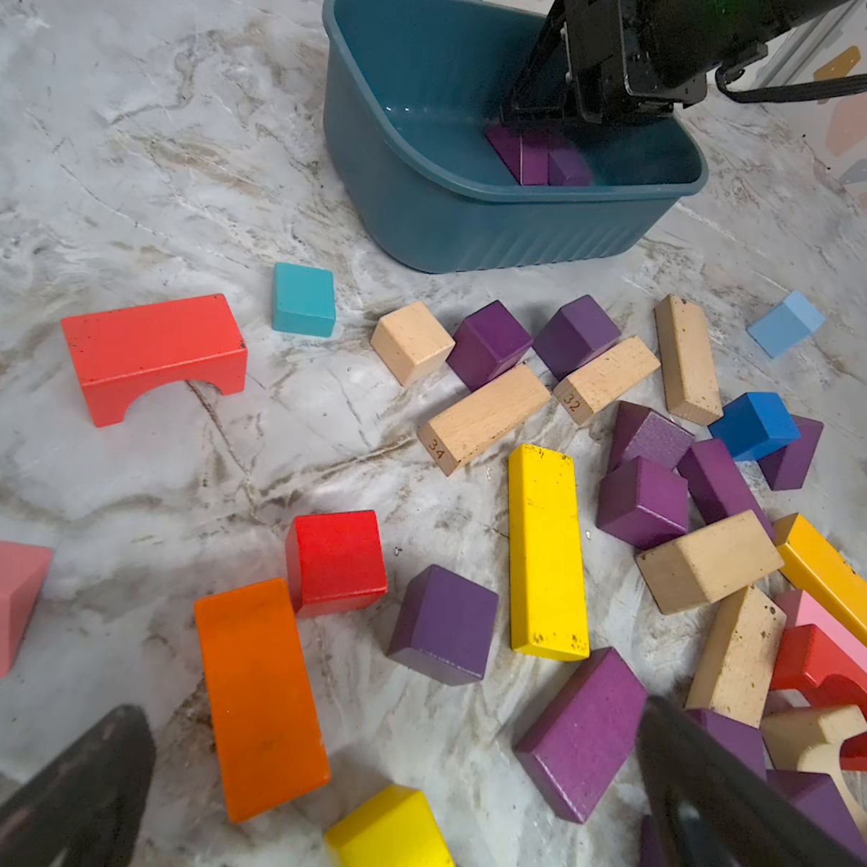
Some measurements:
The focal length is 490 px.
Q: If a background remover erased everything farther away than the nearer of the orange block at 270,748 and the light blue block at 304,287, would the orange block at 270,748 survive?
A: yes
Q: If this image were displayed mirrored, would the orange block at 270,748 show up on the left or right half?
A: right
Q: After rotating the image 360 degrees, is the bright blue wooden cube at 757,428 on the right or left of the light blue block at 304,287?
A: right
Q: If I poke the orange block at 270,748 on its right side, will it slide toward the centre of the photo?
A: no
